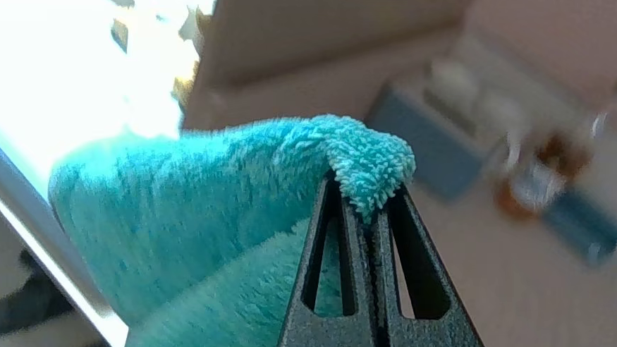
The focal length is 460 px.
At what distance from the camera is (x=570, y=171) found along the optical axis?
0.59m

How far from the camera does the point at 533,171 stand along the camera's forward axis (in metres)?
0.61

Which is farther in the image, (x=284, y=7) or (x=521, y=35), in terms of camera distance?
(x=521, y=35)

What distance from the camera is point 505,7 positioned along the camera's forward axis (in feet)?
2.24

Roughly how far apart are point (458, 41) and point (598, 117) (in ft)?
0.82

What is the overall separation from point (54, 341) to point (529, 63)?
3.731 feet

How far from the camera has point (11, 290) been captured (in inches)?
43.92

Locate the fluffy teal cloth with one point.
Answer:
[197,218]

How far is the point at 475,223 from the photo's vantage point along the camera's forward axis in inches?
23.93

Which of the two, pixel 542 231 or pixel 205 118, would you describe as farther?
pixel 542 231

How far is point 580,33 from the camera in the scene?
639mm

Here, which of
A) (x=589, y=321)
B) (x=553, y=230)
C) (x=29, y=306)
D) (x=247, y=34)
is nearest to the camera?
(x=247, y=34)

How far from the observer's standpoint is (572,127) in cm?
58.0

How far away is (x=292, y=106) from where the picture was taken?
44.3cm

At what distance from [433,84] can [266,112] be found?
344 millimetres

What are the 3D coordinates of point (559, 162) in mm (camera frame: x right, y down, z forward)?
(328, -14, 589)

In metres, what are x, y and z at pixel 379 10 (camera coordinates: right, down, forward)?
(0.075, -0.171, 0.487)

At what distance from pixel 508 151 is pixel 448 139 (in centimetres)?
13.1
